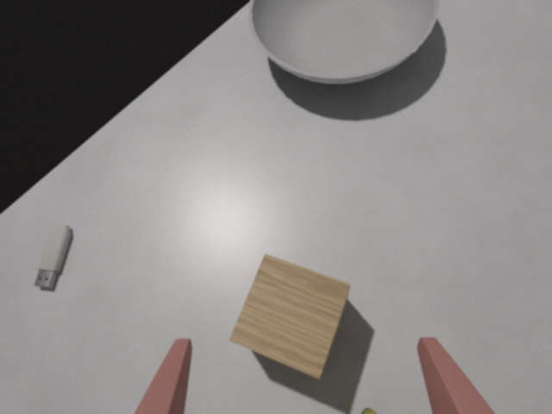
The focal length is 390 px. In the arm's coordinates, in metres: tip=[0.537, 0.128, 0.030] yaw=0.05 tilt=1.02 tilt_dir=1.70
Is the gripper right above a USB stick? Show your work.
USB stick: at (53, 256)
Spot straight below the gripper: (315, 351)
Gap right in the image: about -0.193 m
Gap up in the image: about 0.070 m
Image right, in the arm's axes = (cos(yaw), sin(yaw)) = (cos(0.05), sin(0.05)) = (0.999, 0.050)
Image up, in the arm's axes = (-sin(yaw), cos(yaw)) = (-0.050, 0.999)
Move = gap right * image right + gap up * image up = -0.193 * (0.999, 0.050) + 0.070 * (-0.050, 0.999) = (-0.196, 0.060) m
Goal = tip + move = (0.537, 0.128) + (-0.196, 0.060) = (0.341, 0.188) m
Length of the move = sqrt((-0.196)^2 + 0.060^2) = 0.205 m
Lined up (within 0.02 m)? 0.205 >= 0.02, so no
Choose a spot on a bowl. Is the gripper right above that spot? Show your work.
Bowl: at (341, 35)
Spot straight below the gripper: (315, 351)
Gap right in the image: about 0.032 m
Gap up in the image: about 0.257 m
Image right, in the arm's axes = (cos(yaw), sin(yaw)) = (cos(0.05), sin(0.05)) = (0.999, 0.050)
Image up, in the arm's axes = (-sin(yaw), cos(yaw)) = (-0.050, 0.999)
Move = gap right * image right + gap up * image up = 0.032 * (0.999, 0.050) + 0.257 * (-0.050, 0.999) = (0.019, 0.258) m
Goal = tip + move = (0.537, 0.128) + (0.019, 0.258) = (0.556, 0.386) m
Length of the move = sqrt(0.019^2 + 0.258^2) = 0.259 m
Lined up (within 0.02 m)? 0.259 >= 0.02, so no
